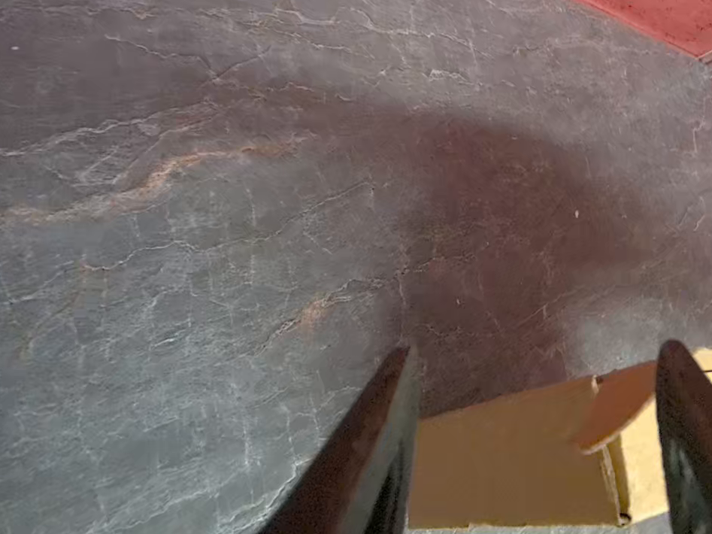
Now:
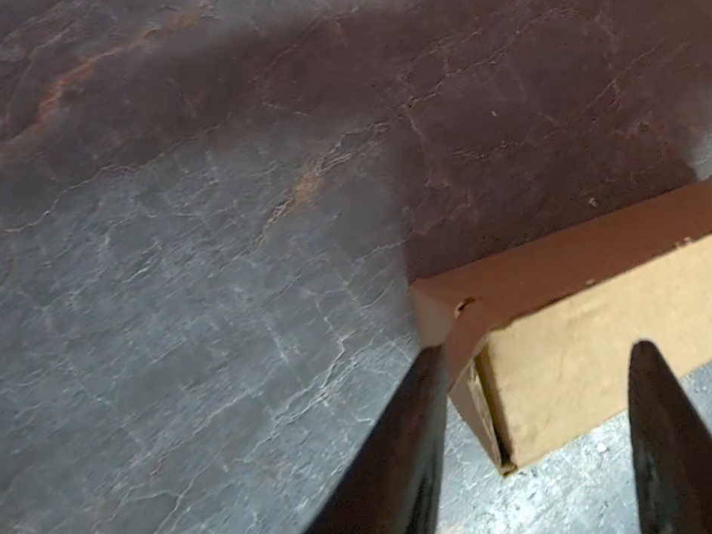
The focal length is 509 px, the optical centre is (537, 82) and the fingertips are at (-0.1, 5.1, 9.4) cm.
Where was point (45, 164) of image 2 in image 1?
[136, 222]
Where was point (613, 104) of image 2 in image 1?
[540, 326]
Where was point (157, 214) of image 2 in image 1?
[199, 295]
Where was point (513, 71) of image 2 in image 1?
[478, 272]
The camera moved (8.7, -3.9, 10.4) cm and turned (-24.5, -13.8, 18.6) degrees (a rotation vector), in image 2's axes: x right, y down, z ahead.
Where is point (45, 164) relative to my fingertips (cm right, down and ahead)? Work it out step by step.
Match in image 1: (136, 222)
Lens distortion: small
Corrected for the turn = (136, 222) rotated by (24.5, 13.8, -18.6) degrees = (341, 81)
Shift in x = 341 - 45 = 296 px
Pixels from centre = 341 - 537 = -196 px
Depth = (focal length × move right - pixels from centre × move ahead) / shift = (509 × 8.7 - (-196) × 10.4) / 296 = (4428.3 - (-2038.4)) / 296 = 6466.7 / 296 = 21.8 cm
Right of the camera ≈ -21.1 cm
Down from the camera ≈ 3.3 cm
From the fingertips = (right, down, depth) - fingertips = (-21.1, 3.3, 21.8) - (-0.1, 5.1, 9.4) = (-21.0, -1.8, 12.4) cm
Would the fingertips close on that exact spot? no
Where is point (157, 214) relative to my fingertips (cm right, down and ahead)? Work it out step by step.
Match in image 1: (199, 295)
Lens distortion: small
Corrected for the turn = (199, 295) rotated by (24.5, 13.8, -18.6) degrees = (412, 119)
Shift in x = 412 - 157 = 255 px
Pixels from centre = 412 - 537 = -125 px
Depth = (focal length × move right - pixels from centre × move ahead) / shift = (509 × 8.7 - (-125) × 10.4) / 255 = (4428.3 - (-1300)) / 255 = 5728.3 / 255 = 22.5 cm
Right of the camera ≈ -16.8 cm
Down from the camera ≈ 5.5 cm
From the fingertips = (right, down, depth) - fingertips = (-16.8, 5.5, 22.5) - (-0.1, 5.1, 9.4) = (-16.7, 0.4, 13.1) cm
Would the fingertips close on that exact spot? no
